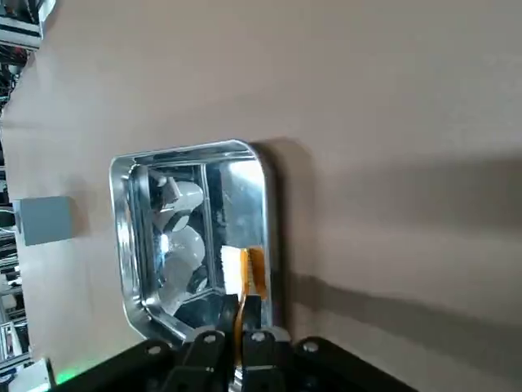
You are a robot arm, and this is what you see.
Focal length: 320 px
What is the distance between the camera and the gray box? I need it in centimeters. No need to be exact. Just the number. 61
